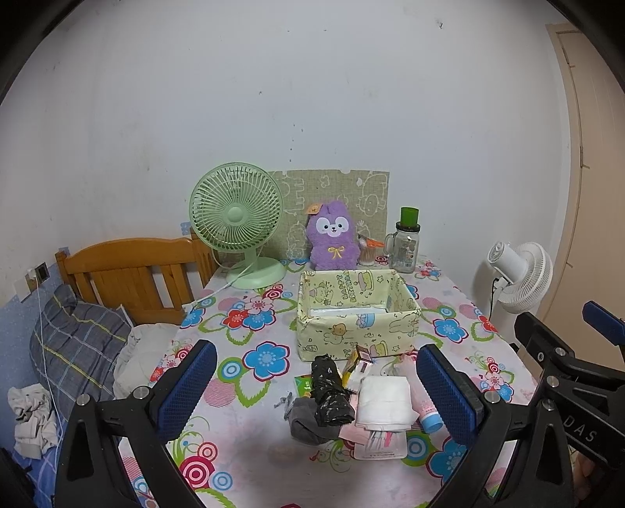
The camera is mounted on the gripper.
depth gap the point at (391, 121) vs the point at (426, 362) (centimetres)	51
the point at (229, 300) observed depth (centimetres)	58
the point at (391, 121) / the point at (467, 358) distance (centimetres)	68
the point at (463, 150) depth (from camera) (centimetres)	64
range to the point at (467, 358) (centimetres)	37
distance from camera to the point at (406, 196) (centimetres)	72
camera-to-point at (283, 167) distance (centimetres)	67
